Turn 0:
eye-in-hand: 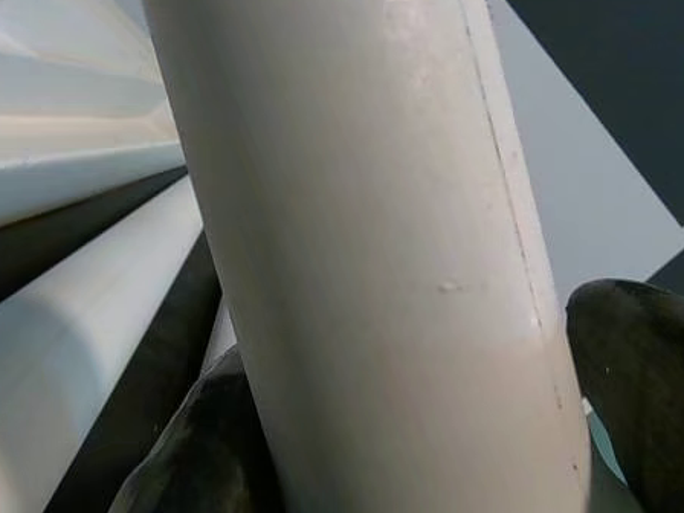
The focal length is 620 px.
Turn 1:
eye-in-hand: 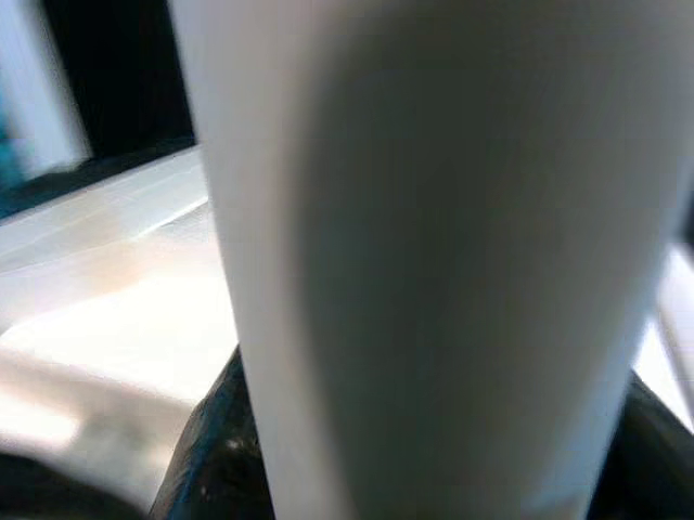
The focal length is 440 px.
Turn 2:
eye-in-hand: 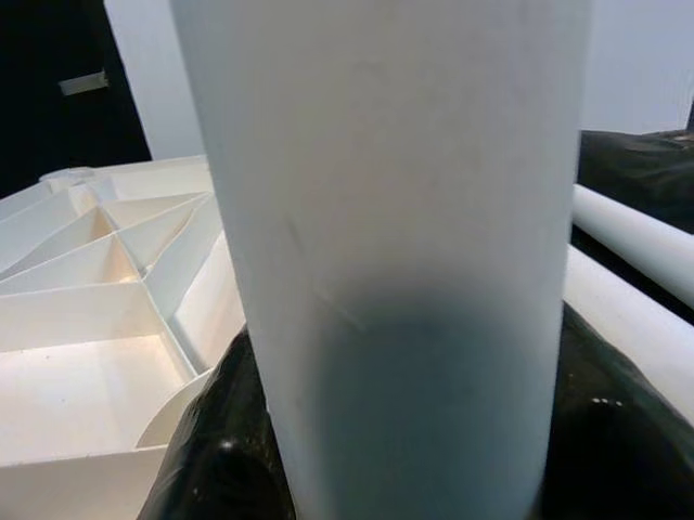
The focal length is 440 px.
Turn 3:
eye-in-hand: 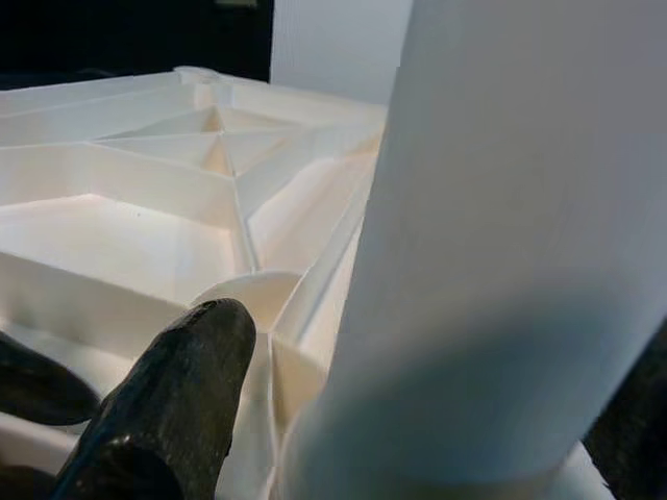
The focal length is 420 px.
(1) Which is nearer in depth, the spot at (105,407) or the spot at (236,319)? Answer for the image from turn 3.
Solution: spot at (105,407)
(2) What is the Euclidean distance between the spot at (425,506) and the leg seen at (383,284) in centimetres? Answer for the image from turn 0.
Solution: 2.1
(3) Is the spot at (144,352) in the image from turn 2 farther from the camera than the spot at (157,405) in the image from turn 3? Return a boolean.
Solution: true
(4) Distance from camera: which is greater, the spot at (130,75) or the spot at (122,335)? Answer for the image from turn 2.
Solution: spot at (130,75)
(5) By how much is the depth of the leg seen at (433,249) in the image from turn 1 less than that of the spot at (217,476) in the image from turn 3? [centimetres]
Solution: 2.6
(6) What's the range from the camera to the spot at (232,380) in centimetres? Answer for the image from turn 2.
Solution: 6.2
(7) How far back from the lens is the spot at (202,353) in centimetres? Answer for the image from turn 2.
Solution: 23.4
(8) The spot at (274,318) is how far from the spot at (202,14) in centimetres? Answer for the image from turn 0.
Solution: 2.9
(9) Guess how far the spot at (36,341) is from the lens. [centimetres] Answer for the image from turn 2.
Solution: 25.6
